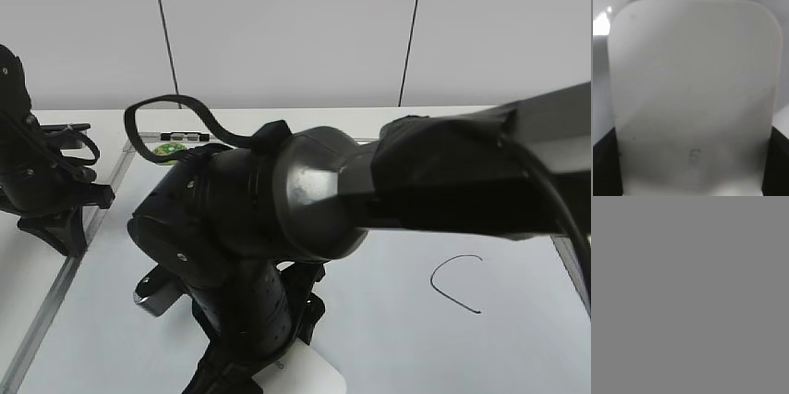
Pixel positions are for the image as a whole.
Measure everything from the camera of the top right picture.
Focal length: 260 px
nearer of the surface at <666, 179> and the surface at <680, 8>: The surface at <680, 8>.
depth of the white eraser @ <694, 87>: 4 inches.
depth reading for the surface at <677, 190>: 4 inches.
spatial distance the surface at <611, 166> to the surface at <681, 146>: 1 inch.
